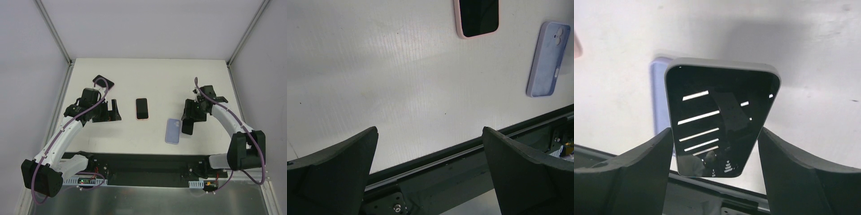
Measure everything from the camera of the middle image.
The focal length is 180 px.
Question: how far do I still have to push forward to be even with the black rail at column 466, row 154
Report lengths in cm. Tell me briefly.
Answer: 8 centimetres from the fingertips.

Question: What's the distance to the pink case at column 477, row 18 from the camera position? Report lengths in cm. Tell me briefly.
Answer: Around 26 centimetres.

Question: L/R offset to the pink case at column 477, row 18 from the tips? Report lengths in cm. Tell me briefly.
Answer: Approximately 7 centimetres right.

